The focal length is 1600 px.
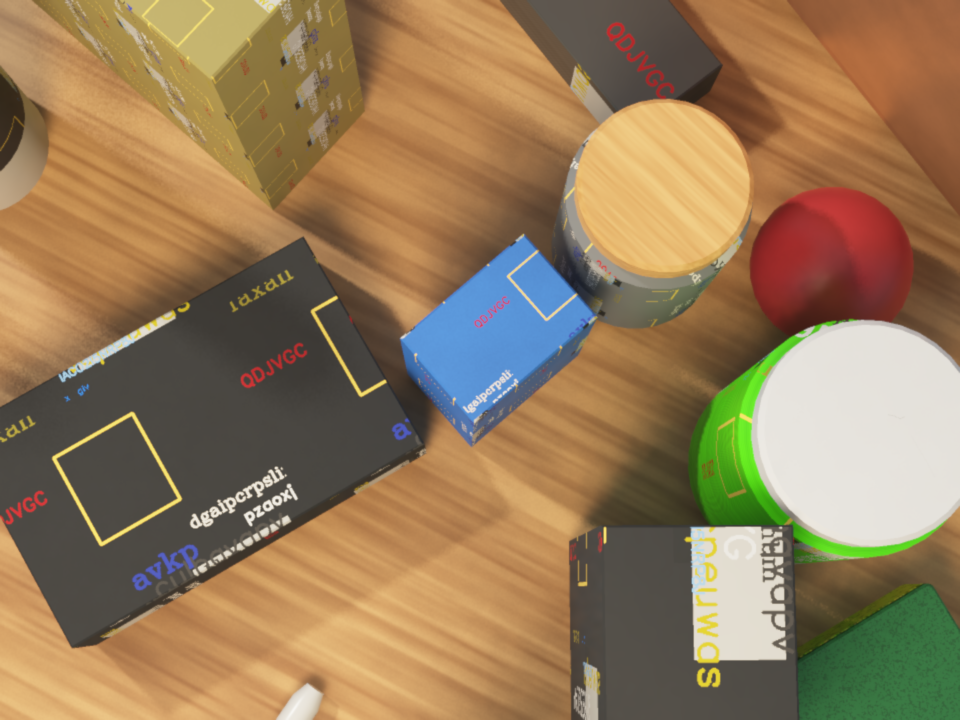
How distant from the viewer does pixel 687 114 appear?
59.1 centimetres

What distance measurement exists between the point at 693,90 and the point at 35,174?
0.286m

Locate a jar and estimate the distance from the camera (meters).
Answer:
[652, 211], 0.585 meters

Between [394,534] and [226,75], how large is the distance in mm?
231

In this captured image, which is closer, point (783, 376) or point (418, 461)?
point (783, 376)

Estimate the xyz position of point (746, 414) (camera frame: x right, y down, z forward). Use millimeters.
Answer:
(93, 19, 560)

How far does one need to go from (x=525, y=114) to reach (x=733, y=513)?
0.681ft

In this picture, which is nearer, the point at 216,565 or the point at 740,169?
the point at 740,169

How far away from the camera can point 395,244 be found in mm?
700

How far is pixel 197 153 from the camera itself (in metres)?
0.704

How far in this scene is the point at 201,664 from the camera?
2.205 feet

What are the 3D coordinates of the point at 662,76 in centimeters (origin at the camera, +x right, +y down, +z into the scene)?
(7.7, -11.9, 67.4)

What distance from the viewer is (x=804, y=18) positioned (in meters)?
0.712

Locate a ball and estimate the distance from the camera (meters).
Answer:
(830,260), 0.634 meters

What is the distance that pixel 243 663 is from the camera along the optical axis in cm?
67.3

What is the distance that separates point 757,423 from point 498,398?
0.327 feet

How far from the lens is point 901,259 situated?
643 millimetres

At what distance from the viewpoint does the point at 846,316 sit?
2.104ft

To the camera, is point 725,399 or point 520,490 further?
point 520,490
